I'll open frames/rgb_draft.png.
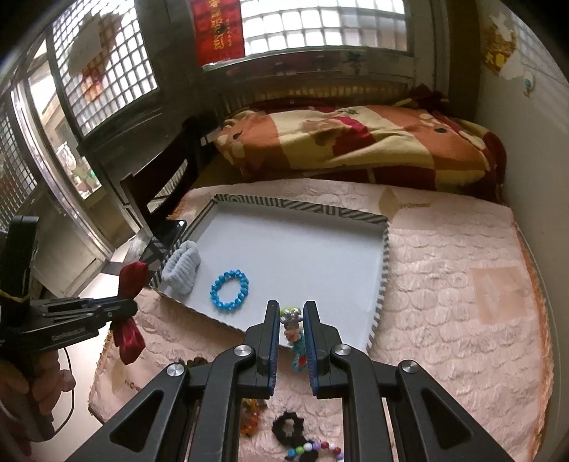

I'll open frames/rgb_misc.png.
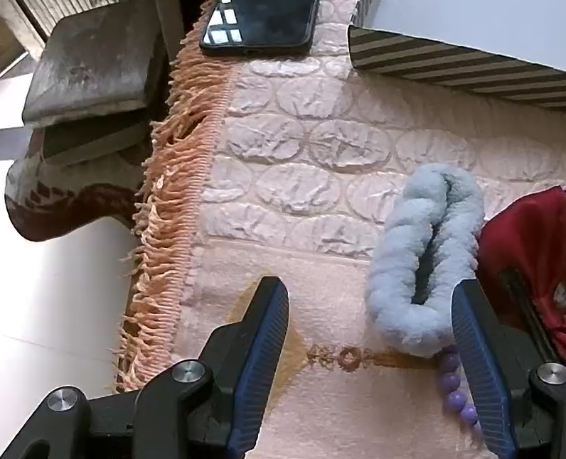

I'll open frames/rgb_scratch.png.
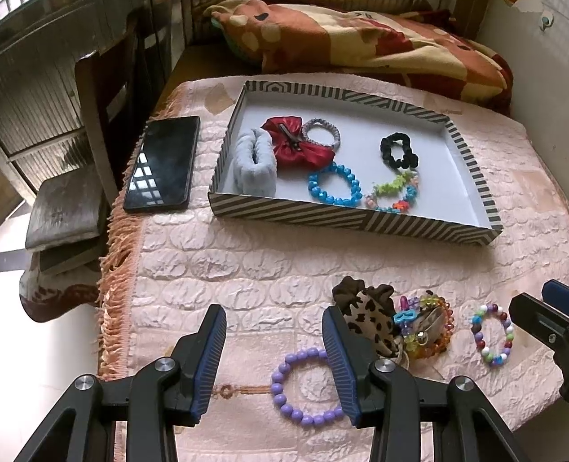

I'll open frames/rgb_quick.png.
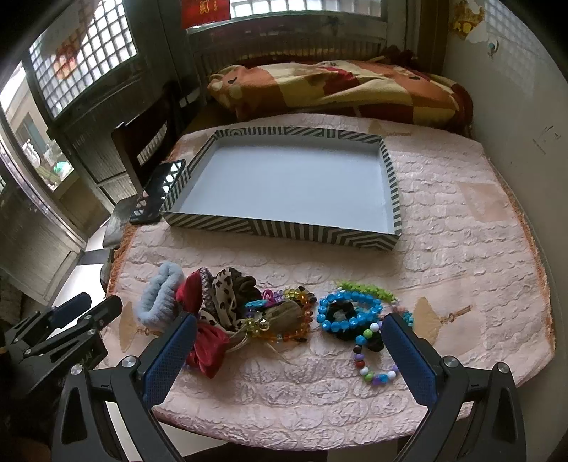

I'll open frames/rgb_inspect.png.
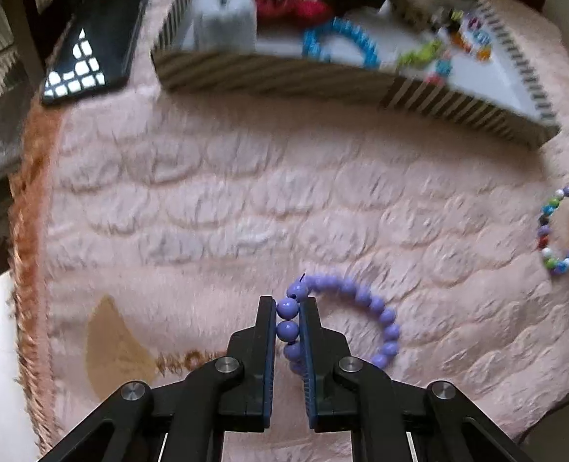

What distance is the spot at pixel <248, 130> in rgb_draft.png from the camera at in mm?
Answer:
413 millimeters
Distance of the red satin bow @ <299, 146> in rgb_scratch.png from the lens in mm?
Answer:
304 millimeters
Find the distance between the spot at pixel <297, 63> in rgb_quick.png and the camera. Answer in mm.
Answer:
456 millimeters
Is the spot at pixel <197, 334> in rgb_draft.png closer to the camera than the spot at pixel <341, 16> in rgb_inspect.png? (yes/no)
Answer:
No
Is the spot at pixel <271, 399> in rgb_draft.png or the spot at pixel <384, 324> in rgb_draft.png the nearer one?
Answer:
The spot at pixel <271, 399> in rgb_draft.png
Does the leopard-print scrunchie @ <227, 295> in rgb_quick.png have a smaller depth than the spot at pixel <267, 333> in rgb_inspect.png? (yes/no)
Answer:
No
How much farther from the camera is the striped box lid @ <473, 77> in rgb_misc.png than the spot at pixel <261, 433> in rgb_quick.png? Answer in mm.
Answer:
53 millimeters
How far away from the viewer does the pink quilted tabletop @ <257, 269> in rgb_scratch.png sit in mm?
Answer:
242 millimeters
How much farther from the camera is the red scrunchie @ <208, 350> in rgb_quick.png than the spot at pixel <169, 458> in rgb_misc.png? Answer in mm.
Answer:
108 millimeters
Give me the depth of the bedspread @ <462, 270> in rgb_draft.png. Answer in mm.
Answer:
268 millimeters
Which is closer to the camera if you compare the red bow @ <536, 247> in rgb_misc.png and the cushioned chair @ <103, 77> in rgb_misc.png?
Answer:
The red bow
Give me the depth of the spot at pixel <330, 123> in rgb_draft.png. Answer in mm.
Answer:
400 millimeters
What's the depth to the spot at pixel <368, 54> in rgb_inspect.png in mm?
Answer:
192 millimeters
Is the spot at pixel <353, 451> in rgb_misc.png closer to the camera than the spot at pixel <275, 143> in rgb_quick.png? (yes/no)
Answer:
Yes
